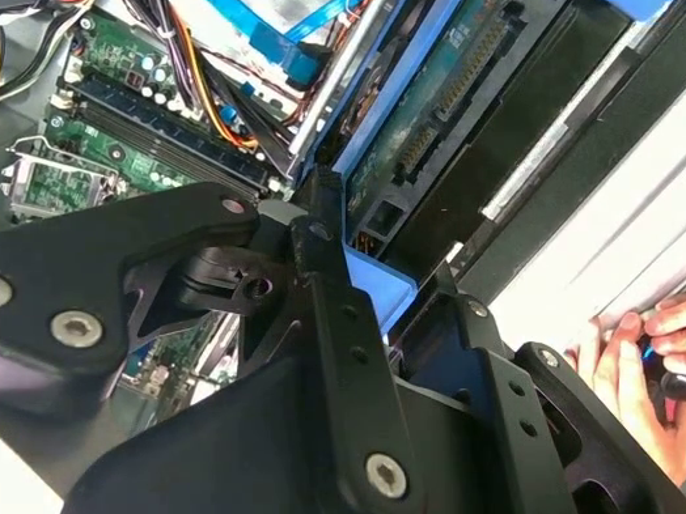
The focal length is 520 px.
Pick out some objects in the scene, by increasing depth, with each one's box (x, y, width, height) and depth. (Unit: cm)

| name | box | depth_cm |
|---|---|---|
| green motherboard | [72, 14, 115, 101] | 32.7 |
| green motherboard | [45, 111, 150, 81] | 37.0 |
| green motherboard | [119, 313, 102, 109] | 43.4 |

